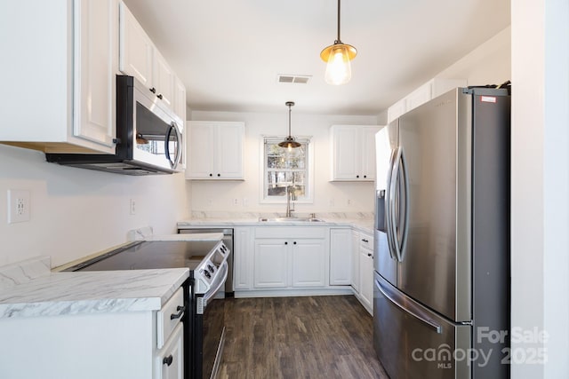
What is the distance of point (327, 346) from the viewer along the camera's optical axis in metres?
2.18

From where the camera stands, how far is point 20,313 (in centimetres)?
86

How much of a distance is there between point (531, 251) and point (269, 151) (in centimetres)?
324

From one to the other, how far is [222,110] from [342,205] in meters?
2.21

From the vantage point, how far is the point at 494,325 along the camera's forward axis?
1261 mm

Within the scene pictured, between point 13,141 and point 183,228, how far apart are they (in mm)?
2251

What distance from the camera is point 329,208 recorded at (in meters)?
3.97

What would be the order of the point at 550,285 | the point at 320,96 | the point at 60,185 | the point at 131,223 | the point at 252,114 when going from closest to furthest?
1. the point at 550,285
2. the point at 60,185
3. the point at 131,223
4. the point at 320,96
5. the point at 252,114

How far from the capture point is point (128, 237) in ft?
6.48

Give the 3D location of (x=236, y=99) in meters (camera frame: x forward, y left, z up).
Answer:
(3.35, 0.61, 1.12)

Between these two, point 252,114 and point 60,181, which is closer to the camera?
point 60,181

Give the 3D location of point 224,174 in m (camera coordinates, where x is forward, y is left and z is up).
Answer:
(3.54, 0.79, 0.20)

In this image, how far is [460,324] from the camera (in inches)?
49.5

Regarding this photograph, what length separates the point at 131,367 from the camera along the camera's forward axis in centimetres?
91

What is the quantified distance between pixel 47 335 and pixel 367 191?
12.3 feet

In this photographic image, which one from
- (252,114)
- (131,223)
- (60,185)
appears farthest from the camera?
(252,114)

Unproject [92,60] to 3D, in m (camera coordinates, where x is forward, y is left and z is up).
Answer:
(1.07, 0.77, 0.51)

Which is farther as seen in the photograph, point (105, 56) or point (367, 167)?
point (367, 167)

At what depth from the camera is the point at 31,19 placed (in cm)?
93

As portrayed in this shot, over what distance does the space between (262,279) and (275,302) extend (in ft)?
0.98

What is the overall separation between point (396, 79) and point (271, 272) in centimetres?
254

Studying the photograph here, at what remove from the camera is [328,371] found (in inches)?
74.0

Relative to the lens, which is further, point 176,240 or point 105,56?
point 176,240
